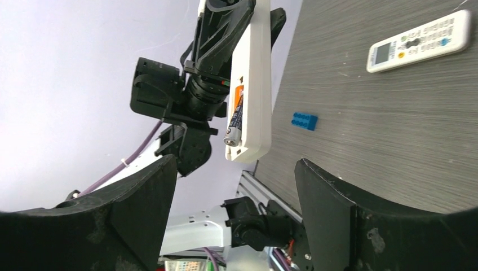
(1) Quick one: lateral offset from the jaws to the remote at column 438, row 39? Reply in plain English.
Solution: For the fingers to line up with the remote at column 438, row 39, the hand should shift 25.1 cm to the right.
